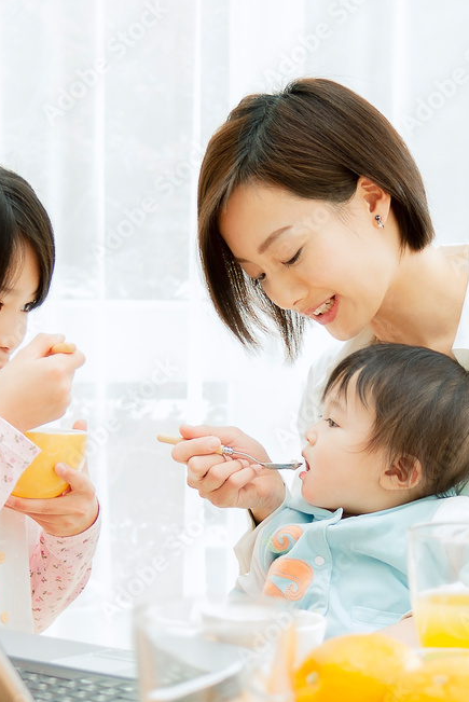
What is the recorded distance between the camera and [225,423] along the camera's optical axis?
7.81ft

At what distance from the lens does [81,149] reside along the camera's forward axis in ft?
7.39

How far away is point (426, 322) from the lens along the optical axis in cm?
170

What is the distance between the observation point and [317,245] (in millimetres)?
1535

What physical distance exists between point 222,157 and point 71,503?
0.60m

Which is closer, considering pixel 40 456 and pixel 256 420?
pixel 40 456

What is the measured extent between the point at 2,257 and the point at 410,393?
650 mm

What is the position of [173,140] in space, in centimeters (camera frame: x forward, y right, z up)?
(232, -15, 49)

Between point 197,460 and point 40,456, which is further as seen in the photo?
point 197,460

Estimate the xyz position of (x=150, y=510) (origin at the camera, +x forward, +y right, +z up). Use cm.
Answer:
(232, -20, -39)

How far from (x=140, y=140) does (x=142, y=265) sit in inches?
11.4

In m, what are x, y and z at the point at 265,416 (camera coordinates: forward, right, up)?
(2.41, 0.08, -0.16)

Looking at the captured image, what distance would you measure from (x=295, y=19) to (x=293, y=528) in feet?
4.50

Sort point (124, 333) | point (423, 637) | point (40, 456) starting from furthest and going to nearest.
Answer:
point (124, 333)
point (40, 456)
point (423, 637)

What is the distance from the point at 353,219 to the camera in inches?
62.0

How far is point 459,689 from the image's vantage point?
0.56 metres

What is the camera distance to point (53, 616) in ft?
5.47

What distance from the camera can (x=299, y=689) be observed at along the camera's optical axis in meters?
0.61

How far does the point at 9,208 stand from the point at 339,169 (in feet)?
1.69

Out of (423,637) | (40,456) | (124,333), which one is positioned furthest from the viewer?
(124,333)

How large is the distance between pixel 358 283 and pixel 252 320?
289 millimetres

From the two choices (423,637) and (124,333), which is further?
(124,333)

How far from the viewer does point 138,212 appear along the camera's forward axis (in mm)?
2301
